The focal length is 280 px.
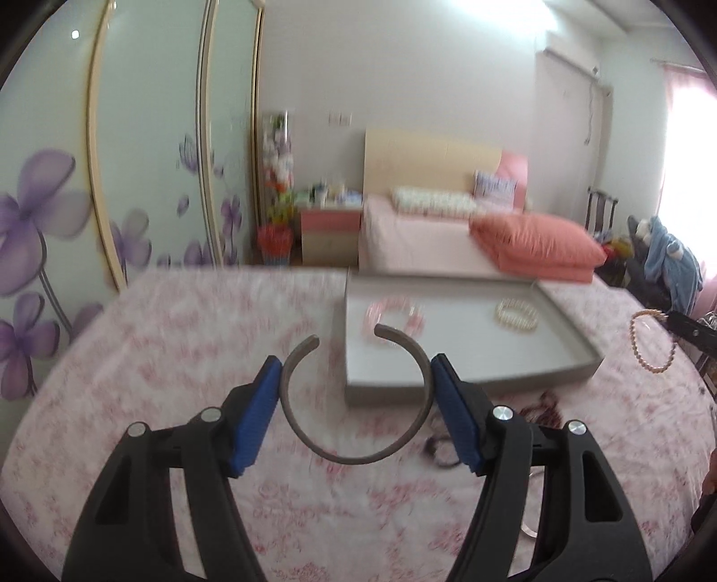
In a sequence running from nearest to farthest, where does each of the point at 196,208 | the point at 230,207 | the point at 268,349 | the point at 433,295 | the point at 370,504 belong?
the point at 370,504 < the point at 268,349 < the point at 433,295 < the point at 196,208 < the point at 230,207

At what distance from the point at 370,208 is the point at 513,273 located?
1.094 meters

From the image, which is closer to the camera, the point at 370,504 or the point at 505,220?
the point at 370,504

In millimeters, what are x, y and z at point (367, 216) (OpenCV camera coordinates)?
(70, -515, 1833)

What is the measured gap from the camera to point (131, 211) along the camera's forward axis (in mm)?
728

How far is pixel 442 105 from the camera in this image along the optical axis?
1793 mm

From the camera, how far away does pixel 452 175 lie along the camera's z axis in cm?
203.6

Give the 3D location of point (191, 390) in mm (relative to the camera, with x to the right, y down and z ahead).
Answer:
(-172, 102, 234)

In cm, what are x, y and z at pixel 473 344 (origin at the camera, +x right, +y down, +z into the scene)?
(14.5, 6.5, 31.7)

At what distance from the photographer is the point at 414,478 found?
17.9 cm

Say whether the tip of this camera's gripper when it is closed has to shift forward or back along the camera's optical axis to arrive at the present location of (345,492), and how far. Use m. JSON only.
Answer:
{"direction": "forward", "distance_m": 0.038}

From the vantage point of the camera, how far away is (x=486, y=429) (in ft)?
0.226

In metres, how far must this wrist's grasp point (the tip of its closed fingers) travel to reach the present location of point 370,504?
0.127

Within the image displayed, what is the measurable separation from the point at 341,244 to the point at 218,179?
100.3 centimetres

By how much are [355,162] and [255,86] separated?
1.074 meters

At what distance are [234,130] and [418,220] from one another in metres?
1.392

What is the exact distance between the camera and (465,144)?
75.33 inches

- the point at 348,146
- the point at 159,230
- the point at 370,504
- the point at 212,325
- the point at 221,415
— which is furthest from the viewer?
the point at 348,146

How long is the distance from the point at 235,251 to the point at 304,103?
1282mm

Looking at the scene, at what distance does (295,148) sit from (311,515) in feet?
7.523

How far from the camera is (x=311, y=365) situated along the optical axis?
28.4 cm

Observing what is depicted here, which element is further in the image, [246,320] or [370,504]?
[246,320]

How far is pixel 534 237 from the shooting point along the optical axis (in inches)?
42.92

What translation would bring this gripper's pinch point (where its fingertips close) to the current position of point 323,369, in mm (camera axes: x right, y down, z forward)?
(-36, 46, 150)

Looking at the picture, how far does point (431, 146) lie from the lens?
1.928 m

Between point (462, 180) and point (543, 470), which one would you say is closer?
point (543, 470)

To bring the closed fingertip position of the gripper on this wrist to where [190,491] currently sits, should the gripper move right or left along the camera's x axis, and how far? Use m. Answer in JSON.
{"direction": "left", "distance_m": 0.039}
